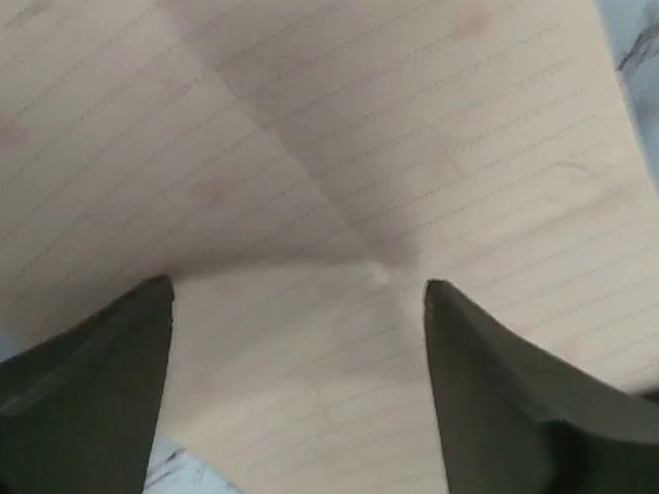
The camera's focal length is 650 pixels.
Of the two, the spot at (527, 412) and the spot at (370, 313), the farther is the spot at (370, 313).
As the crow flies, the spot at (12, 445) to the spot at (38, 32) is 7.5 cm.
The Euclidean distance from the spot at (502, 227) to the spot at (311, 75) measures 6.8 cm.
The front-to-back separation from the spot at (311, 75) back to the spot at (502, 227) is 3.2 cm.
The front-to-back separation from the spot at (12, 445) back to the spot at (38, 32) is 4.0 cm.
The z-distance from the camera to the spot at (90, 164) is 13.1 cm.
